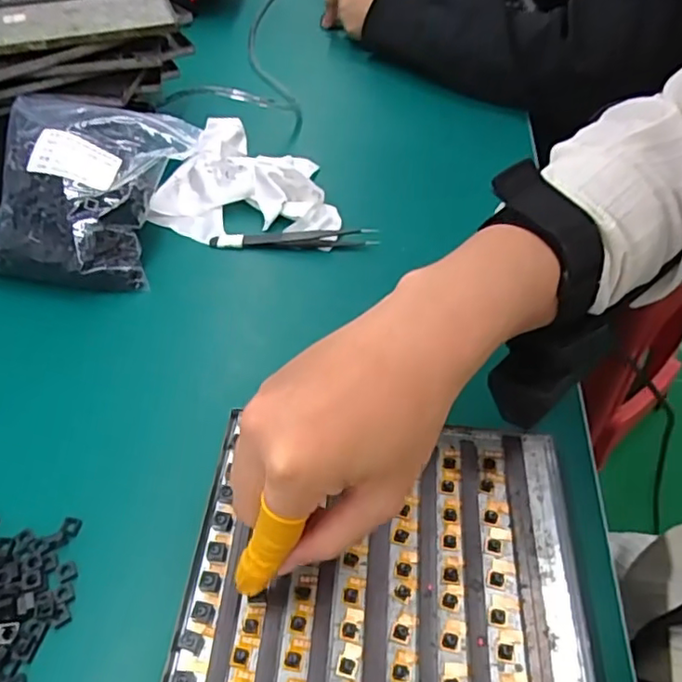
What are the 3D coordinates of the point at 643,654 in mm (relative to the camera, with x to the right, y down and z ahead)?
(157, 164, 315)

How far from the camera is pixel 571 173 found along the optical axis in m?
0.30

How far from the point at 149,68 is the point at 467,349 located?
390 millimetres

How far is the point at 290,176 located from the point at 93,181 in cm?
15.0

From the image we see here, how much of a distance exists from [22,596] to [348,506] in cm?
16.5

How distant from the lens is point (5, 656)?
247 mm

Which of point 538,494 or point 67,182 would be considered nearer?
point 538,494

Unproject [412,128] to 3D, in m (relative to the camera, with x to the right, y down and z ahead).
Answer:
(0.067, -0.206, 0.607)

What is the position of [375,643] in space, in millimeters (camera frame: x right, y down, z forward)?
(15, 136, 260)

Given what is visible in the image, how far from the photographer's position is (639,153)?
0.30m

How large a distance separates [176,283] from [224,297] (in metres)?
0.04

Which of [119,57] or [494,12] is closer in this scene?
[119,57]

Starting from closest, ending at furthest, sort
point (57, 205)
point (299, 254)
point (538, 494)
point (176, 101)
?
point (538, 494) < point (57, 205) < point (299, 254) < point (176, 101)

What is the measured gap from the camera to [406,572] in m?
0.28

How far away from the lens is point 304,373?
0.24 meters

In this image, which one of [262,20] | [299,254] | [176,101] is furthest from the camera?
[262,20]

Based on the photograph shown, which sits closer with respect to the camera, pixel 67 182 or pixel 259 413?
pixel 259 413

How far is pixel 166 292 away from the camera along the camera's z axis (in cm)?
42.6

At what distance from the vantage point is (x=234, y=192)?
19.22 inches

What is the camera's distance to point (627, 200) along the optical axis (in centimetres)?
28.9

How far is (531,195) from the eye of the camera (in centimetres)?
28.3

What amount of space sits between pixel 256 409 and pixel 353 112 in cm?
47.3

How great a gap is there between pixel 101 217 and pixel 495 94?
407 mm
